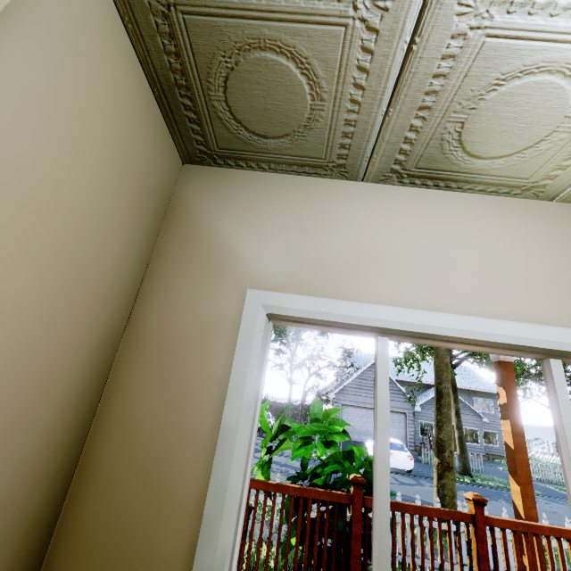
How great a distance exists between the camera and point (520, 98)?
1.07 m

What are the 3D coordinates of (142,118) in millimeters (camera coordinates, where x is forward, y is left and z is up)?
(1189, 597, 697)

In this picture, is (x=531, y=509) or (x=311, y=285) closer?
(x=311, y=285)

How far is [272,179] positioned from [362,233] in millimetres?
571

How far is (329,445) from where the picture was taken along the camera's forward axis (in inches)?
190

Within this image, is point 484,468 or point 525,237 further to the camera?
point 484,468

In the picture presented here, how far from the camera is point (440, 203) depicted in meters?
1.50

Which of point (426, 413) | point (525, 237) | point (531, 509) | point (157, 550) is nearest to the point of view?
point (157, 550)

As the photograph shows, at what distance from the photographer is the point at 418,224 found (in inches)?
57.2

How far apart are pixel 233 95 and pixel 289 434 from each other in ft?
12.2

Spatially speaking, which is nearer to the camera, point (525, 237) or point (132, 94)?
point (132, 94)

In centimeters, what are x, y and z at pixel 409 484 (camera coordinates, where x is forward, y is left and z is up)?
(1283, -555, -896)

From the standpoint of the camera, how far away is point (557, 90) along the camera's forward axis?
3.37 feet

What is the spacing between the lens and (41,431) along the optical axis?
0.88m

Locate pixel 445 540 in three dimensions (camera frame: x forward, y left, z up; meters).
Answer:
(6.82, -3.83, -6.08)

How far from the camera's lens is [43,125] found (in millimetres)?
767

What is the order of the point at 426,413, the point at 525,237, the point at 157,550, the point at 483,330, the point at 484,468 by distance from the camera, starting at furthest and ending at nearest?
the point at 426,413, the point at 484,468, the point at 525,237, the point at 483,330, the point at 157,550

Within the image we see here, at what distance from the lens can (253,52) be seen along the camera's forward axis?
104 centimetres

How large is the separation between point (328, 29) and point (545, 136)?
1.00 m

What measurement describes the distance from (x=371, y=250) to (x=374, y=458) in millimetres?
898

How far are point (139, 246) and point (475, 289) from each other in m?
1.55

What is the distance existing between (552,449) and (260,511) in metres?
50.4

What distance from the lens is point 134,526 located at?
0.98 metres
